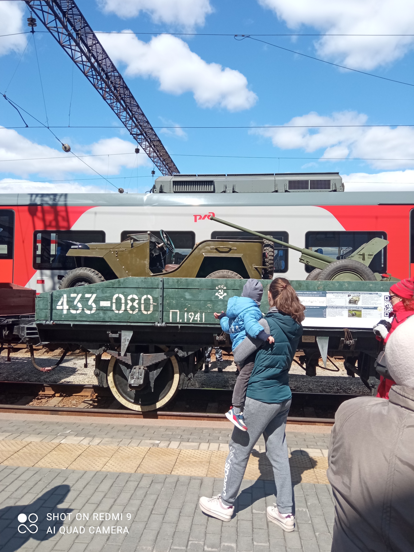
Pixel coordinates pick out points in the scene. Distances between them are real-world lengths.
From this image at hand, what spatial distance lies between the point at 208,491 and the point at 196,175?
7356 mm

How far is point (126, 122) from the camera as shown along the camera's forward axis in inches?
869

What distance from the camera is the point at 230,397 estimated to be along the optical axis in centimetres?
641

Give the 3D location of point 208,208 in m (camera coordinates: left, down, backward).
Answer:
(-0.03, -1.53, -8.45)

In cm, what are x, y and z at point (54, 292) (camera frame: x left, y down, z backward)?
(211, 23, -518)

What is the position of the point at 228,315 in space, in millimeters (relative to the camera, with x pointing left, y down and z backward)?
(-177, 321, -3049)

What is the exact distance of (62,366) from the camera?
9.01m

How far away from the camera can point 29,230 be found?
29.1ft

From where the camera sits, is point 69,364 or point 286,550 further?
point 69,364

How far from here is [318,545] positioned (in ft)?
8.61

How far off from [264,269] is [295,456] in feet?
10.1

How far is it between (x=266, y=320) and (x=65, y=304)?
3.36m

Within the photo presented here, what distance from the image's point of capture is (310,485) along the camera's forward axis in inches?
133

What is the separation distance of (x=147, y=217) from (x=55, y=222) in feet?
7.32

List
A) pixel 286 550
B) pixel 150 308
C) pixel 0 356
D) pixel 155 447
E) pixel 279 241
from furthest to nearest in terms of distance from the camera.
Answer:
pixel 0 356 → pixel 279 241 → pixel 150 308 → pixel 155 447 → pixel 286 550

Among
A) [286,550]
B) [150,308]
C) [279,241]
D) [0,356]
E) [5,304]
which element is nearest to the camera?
[286,550]

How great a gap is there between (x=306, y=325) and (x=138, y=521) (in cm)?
299

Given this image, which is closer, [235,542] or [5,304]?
[235,542]

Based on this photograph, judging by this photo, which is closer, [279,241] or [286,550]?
[286,550]

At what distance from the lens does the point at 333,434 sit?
54.5 inches

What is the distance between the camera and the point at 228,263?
608 centimetres

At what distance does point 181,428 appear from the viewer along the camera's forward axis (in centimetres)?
491

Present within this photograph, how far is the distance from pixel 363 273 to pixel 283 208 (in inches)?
118
